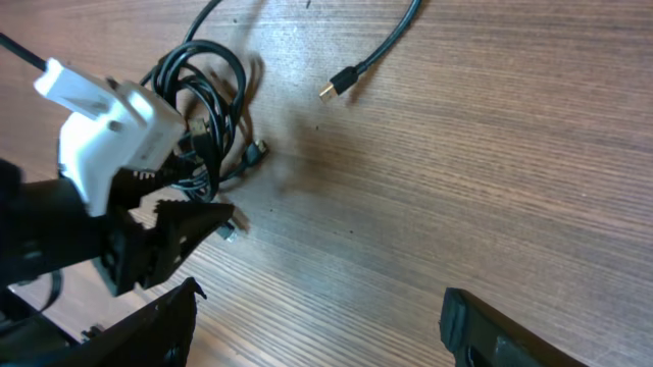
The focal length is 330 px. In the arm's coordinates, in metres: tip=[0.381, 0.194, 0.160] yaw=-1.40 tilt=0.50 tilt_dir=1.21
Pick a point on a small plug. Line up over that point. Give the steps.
Small plug: at (345, 77)
Spot straight below the gripper: (422, 193)
Error right in the image ≈ -0.059 m
Error up in the image ≈ 0.083 m
Image right, in the arm's axes = (cos(yaw), sin(yaw)) = (cos(-1.40), sin(-1.40)) = (0.170, -0.985)
Image up, in the arm's axes = (-sin(yaw), cos(yaw)) = (0.985, 0.170)
Move = error right × image right + error up × image up = -0.059 × (0.170, -0.985) + 0.083 × (0.985, 0.170) = (0.072, 0.072) m
Target = tip + move = (0.381, 0.194) + (0.072, 0.072) = (0.453, 0.266) m
Length of the move = √(0.072² + 0.072²) = 0.102 m
Lined up before the move (within 0.02 m)? 0.102 ≥ 0.02, so no
